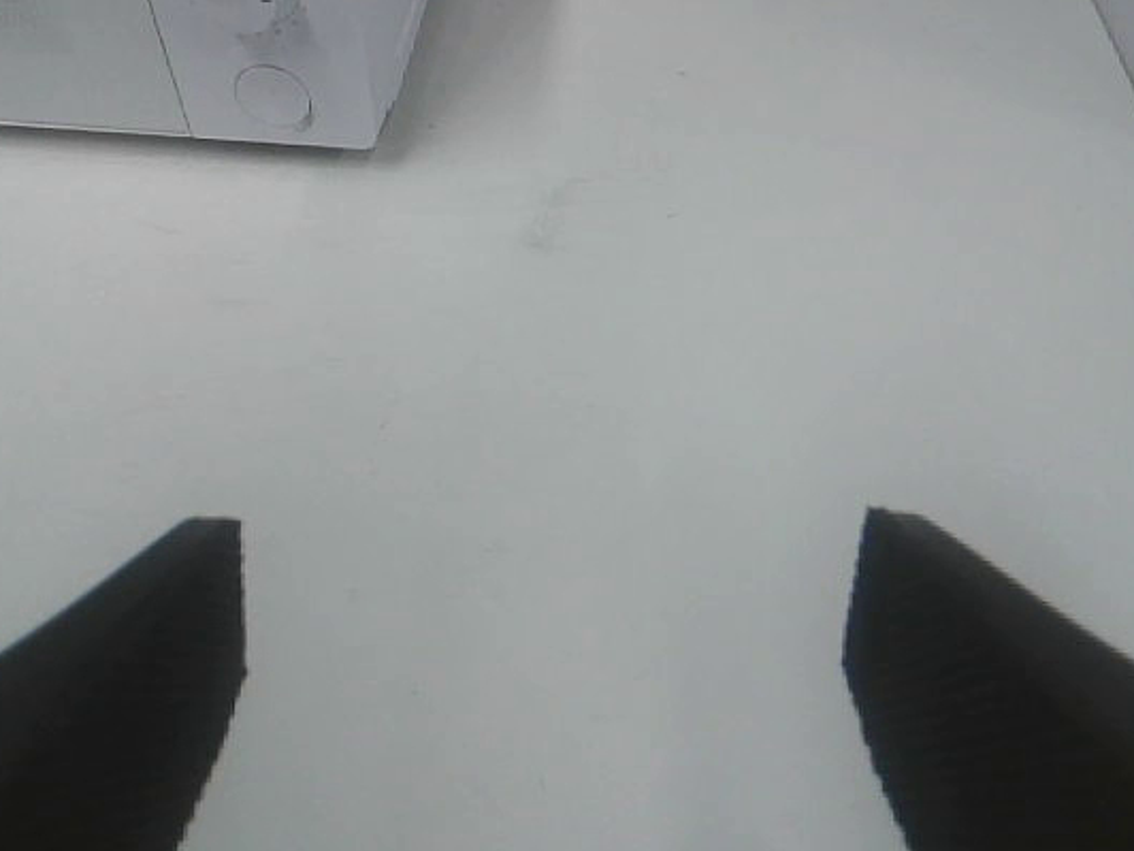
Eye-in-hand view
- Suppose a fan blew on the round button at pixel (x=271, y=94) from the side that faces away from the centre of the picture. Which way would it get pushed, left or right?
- right
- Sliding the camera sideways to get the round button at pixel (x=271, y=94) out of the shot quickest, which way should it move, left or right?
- right
